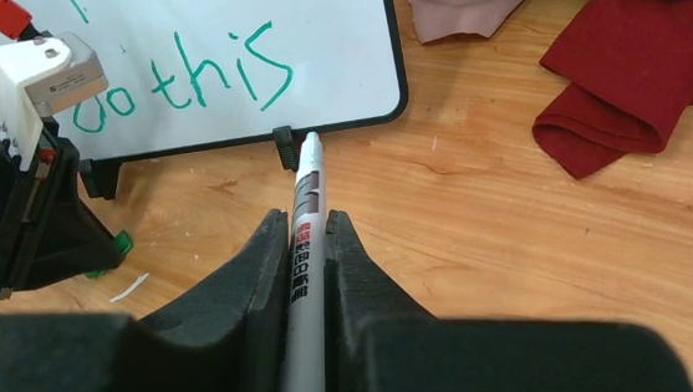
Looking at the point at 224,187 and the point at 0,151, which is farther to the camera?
the point at 224,187

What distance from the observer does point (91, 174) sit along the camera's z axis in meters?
0.399

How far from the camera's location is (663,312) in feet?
0.982

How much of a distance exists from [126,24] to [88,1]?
0.029 m

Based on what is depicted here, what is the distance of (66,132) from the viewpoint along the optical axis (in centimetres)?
39.9

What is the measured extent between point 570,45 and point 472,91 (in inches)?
2.82

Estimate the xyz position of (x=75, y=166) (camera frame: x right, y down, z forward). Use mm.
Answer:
(-159, -18, 308)

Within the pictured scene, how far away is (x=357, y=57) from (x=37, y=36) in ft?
0.620

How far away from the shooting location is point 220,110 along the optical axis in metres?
0.376

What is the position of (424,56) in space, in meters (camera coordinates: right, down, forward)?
(0.061, -0.109, 0.410)

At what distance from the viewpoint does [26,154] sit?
281 millimetres

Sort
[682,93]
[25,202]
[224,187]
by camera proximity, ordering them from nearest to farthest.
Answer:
[25,202] → [682,93] → [224,187]

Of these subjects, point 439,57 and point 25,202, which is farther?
point 439,57

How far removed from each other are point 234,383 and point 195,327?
0.041 ft

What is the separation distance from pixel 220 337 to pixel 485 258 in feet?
0.957

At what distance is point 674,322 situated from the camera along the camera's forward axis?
0.296 metres

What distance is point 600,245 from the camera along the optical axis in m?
0.321

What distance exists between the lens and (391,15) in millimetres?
329

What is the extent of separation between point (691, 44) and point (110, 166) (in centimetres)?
41.3

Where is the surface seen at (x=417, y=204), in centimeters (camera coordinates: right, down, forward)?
(4.7, 0.5, 36.1)

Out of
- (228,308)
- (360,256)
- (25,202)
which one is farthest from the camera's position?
(25,202)

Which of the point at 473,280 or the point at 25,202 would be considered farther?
the point at 473,280

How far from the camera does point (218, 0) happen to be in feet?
1.103
